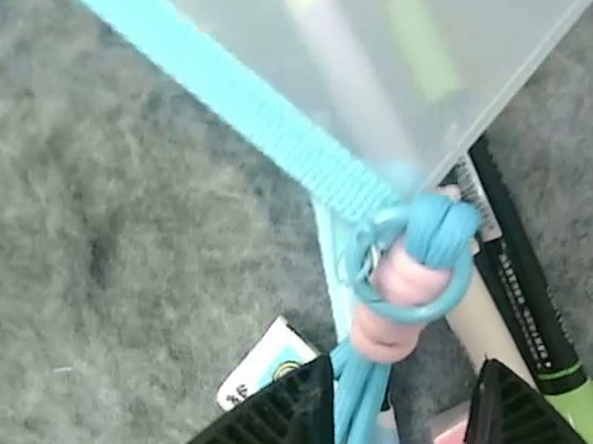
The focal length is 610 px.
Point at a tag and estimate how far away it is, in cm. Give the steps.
Position in the image: (282, 349)
Edge pixels: (224, 409), (298, 336)
Apparent span = √((298 − 224)² + (409 − 336)²) = 104 px
Physical span ≈ 2.7 cm
Distance from the camera = focal length × physical span / apparent span = 610 × 2.7 / 104 = 15.8 cm
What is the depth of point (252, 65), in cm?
14.4
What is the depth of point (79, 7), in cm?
15.0
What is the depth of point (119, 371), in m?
0.159
